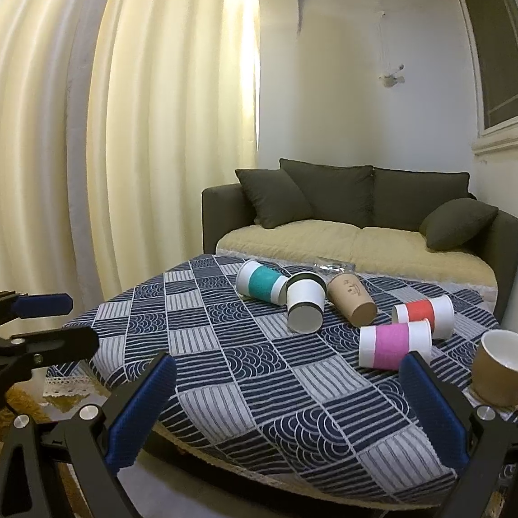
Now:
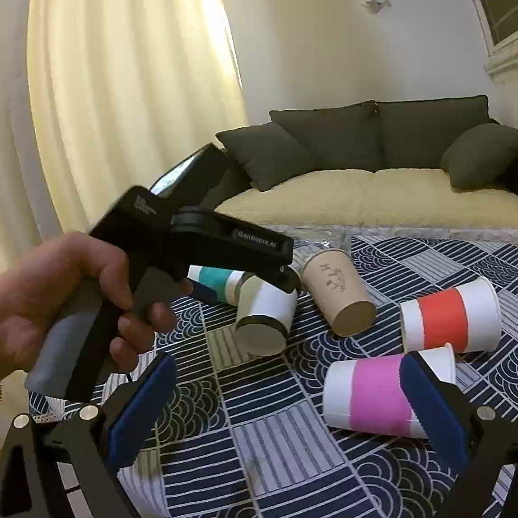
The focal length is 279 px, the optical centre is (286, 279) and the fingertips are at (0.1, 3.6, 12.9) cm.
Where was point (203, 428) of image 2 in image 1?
[270, 369]
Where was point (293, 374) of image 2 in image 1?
[325, 343]
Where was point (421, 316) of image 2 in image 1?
[407, 312]
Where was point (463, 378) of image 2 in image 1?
[432, 352]
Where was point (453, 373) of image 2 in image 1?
[430, 343]
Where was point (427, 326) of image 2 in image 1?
[410, 317]
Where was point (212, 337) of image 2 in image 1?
[259, 320]
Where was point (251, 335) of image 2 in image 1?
[299, 315]
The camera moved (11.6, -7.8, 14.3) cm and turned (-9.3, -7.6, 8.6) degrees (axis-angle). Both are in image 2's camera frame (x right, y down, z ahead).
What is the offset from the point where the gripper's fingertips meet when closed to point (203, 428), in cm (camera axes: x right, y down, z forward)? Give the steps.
Match in image 1: (270, 369)
Lens distortion: too large to triangulate
Depth by eye ≈ 22.1 cm
Right of the camera ≈ -7.6 cm
Down from the camera ≈ 13.6 cm
Offset = (right, down, depth) - fingertips = (-7.6, 13.6, 22.1) - (0.1, 3.6, 12.9) = (-7.7, 10.0, 9.2) cm
Between the fingers? no
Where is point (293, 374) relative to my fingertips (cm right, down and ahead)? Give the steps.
Match in image 1: (325, 343)
Lens distortion: small
With the camera's turn undone = (325, 343) rotated by (9.3, 7.6, -8.6) degrees = (368, 289)
Parallax in y = 289 - 374 = -85 px
Pixels from centre = 289 - 279 = 10 px
Depth = (focal length * move down - pixels from centre * move ahead) / parallax = (279 * (-7.8) - 10 * 14.3) / (-85) = (-2176.2 - 143) / (-85) = -2319.2 / (-85) = 27.3 cm
Right of the camera ≈ 0.7 cm
Down from the camera ≈ 9.7 cm
Offset = (right, down, depth) - fingertips = (0.7, 9.7, 27.3) - (0.1, 3.6, 12.9) = (0.6, 6.1, 14.4) cm
Between the fingers? no
